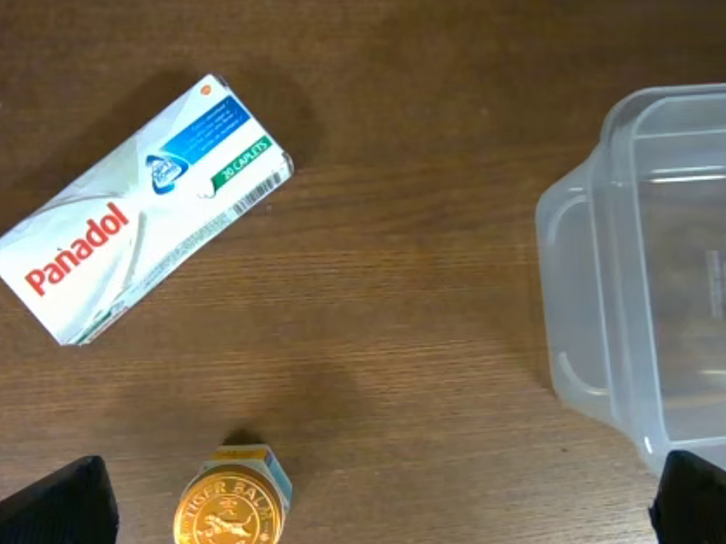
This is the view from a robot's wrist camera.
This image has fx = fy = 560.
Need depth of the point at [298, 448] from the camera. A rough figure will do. It's 26 cm away.
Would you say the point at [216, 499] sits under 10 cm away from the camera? no
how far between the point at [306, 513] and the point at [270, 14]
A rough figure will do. About 24 cm.
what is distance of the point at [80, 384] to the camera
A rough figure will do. Maybe 26 cm.
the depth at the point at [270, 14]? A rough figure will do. Roughly 28 cm.
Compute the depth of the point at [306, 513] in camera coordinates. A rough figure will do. About 26 cm from the camera.
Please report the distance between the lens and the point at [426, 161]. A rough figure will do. It's about 28 cm away.
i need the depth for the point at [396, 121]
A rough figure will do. 28 cm or so.
